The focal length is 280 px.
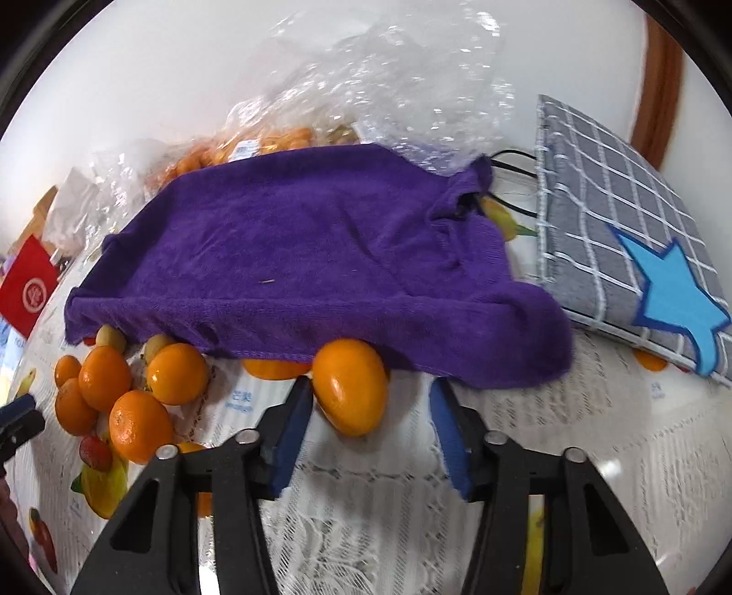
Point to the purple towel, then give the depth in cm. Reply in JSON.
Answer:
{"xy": [297, 255], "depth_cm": 18.7}

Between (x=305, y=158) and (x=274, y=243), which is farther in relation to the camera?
(x=305, y=158)

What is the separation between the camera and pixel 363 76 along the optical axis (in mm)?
251

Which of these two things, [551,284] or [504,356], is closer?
[504,356]

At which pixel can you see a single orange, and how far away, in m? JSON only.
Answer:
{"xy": [349, 386], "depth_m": 0.105}

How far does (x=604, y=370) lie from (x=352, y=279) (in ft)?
0.529

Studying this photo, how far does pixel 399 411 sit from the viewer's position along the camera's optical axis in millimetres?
123

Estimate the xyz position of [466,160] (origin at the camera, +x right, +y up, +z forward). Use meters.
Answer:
(0.074, 0.118, 0.188)

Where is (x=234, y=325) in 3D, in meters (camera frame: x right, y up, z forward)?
(-0.065, -0.007, 0.124)

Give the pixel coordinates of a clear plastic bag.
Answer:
(257, 141)

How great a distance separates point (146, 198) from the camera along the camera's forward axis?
0.295m

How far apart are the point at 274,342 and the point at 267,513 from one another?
0.268 ft

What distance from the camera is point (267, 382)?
0.447ft

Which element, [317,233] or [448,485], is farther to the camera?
[317,233]

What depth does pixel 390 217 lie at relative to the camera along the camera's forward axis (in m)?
0.204

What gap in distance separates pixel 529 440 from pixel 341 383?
9.0 cm

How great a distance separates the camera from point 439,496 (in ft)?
0.316

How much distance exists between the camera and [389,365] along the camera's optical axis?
0.134 meters

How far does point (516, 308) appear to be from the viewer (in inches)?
4.14

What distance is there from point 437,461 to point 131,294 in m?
0.265
